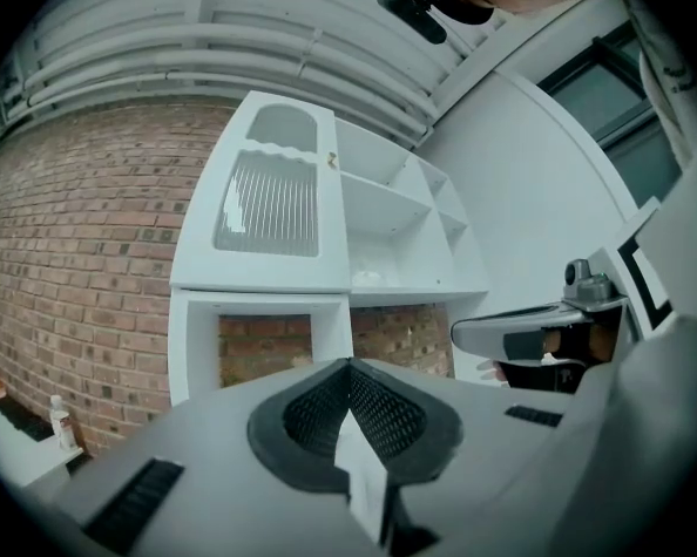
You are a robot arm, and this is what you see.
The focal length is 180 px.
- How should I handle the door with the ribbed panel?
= Pull gently by its knob.
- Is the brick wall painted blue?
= No, it's reddish-brown.
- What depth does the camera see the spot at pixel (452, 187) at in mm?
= 786
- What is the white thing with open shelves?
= It is a white cabinet with open shelving.
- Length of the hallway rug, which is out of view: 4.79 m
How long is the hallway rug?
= The hallway rug is 4.79 m long.
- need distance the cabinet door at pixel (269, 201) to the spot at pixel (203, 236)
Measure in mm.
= 134
